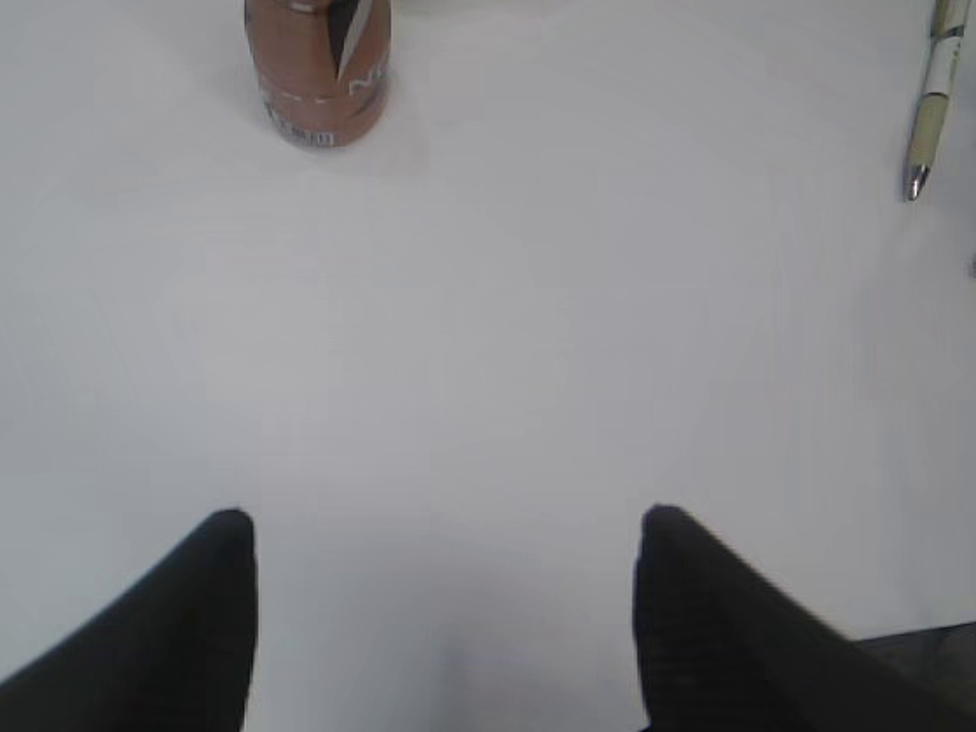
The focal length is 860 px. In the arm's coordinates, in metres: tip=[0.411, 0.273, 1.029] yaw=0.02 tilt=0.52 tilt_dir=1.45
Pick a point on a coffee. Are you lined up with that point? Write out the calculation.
Coffee: pixel (318, 41)
Where the gripper would land: (389, 503)
Error right in the picture ≈ -0.031 m
Error up in the picture ≈ 0.168 m
Picture right, in the arm's axes = (cos(yaw), sin(yaw)) = (cos(0.02), sin(0.02)) = (1.000, 0.020)
Picture up, in the arm's axes = (-sin(yaw), cos(yaw)) = (-0.020, 1.000)
Move = error right * picture right + error up * picture up = -0.031 * (1.000, 0.020) + 0.168 * (-0.020, 1.000) = (-0.034, 0.167) m
Goal = tip + move = (0.411, 0.273) + (-0.034, 0.167) = (0.377, 0.440) m
Length of the move = sqrt((-0.034)^2 + 0.167^2) = 0.170 m
Lined up (within 0.02 m)? 0.170 >= 0.02, so no
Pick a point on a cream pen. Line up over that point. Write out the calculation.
Cream pen: pixel (931, 84)
Where the gripper would land: (389, 503)
Error right in the picture ≈ 0.266 m
Error up in the picture ≈ 0.206 m
Picture right, in the arm's axes = (cos(yaw), sin(yaw)) = (cos(0.02), sin(0.02)) = (1.000, 0.020)
Picture up, in the arm's axes = (-sin(yaw), cos(yaw)) = (-0.020, 1.000)
Move = error right * picture right + error up * picture up = 0.266 * (1.000, 0.020) + 0.206 * (-0.020, 1.000) = (0.262, 0.211) m
Goal = tip + move = (0.411, 0.273) + (0.262, 0.211) = (0.673, 0.484) m
Length of the move = sqrt(0.262^2 + 0.211^2) = 0.336 m
Lined up to begin with (within 0.02 m)? 0.336 >= 0.02, so no
